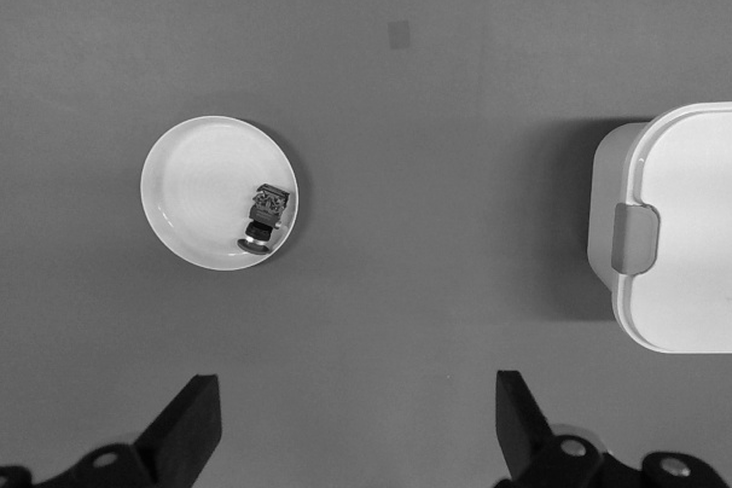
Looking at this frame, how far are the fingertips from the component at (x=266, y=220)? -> It measures 15.8 inches.
